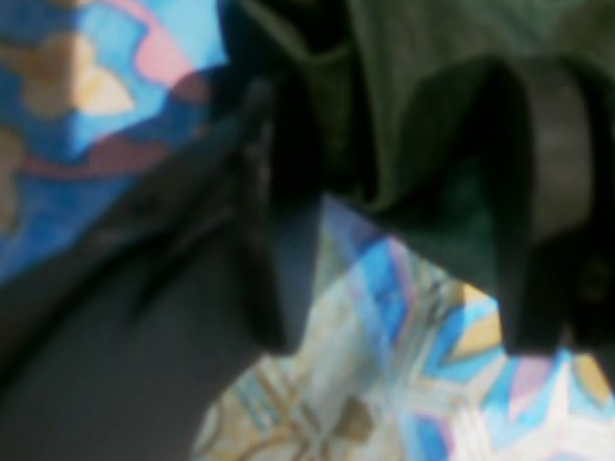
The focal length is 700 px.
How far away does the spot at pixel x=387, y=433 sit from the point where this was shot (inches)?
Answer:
The distance between the camera and the spot at pixel x=387, y=433 comes out to 5.2 inches.
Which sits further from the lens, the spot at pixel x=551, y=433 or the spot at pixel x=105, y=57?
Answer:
Comparing how far the spot at pixel x=105, y=57 and the spot at pixel x=551, y=433 are from the camera, the farther is the spot at pixel x=551, y=433.
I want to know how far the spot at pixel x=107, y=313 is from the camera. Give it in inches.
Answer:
Seen from the camera, the spot at pixel x=107, y=313 lies at a depth of 2.9 inches.
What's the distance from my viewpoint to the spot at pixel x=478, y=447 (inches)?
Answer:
From the look of it, the spot at pixel x=478, y=447 is 5.4 inches from the camera.
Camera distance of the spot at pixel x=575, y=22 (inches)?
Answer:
From the viewpoint of this photo, the spot at pixel x=575, y=22 is 4.3 inches away.
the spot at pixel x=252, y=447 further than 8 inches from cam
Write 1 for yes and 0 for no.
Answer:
0
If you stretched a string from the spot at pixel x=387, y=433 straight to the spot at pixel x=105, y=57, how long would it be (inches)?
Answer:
The Euclidean distance from the spot at pixel x=387, y=433 to the spot at pixel x=105, y=57 measures 3.2 inches.
